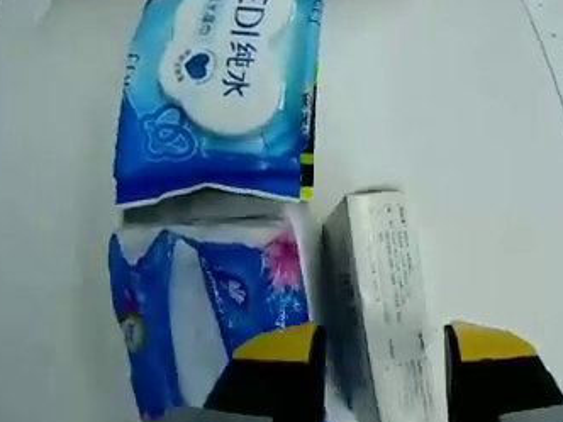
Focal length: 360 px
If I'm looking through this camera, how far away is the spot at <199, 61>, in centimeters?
18.5 cm.
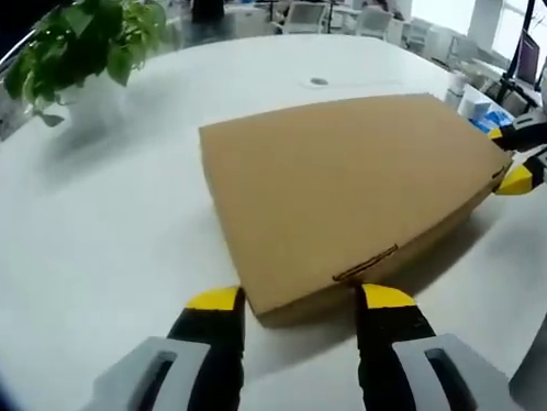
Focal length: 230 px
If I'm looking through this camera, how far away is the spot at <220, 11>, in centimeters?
186.1 cm.
